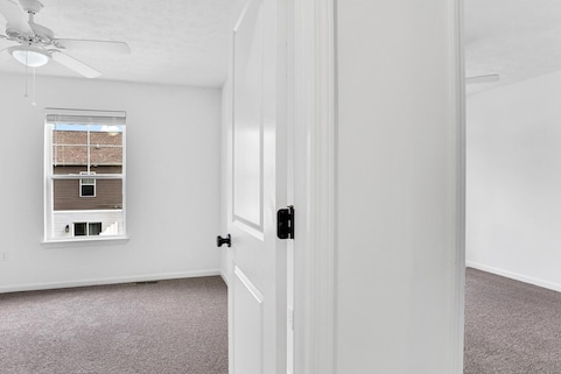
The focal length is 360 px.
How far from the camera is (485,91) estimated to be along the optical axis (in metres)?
5.07

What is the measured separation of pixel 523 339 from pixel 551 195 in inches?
87.5

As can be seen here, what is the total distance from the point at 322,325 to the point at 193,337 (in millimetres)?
2299

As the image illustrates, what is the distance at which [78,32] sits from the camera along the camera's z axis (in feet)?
10.3

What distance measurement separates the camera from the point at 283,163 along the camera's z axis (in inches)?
46.1

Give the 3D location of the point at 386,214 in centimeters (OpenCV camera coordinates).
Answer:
(34, 9, 116)

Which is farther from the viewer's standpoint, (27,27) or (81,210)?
(81,210)

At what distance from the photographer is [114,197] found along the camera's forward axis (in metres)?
4.76

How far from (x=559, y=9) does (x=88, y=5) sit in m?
3.53

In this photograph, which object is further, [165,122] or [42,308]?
[165,122]

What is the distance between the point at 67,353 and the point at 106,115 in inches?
115

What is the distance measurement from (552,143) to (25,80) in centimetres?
638

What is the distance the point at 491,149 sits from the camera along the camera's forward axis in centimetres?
504

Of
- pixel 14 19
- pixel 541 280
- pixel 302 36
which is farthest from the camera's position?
pixel 541 280

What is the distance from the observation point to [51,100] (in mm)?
4452

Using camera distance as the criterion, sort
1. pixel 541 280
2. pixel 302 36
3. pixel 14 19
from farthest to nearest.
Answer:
pixel 541 280
pixel 14 19
pixel 302 36

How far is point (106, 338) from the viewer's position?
304 centimetres

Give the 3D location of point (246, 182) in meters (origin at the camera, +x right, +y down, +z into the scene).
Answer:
(-0.15, -0.02, 1.58)

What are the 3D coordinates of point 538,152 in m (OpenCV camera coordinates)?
(3.19, -0.43, 4.42)

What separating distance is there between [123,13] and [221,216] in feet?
9.62

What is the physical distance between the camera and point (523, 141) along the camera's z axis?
460cm

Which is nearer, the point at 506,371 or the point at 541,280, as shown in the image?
the point at 506,371

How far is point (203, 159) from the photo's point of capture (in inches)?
199
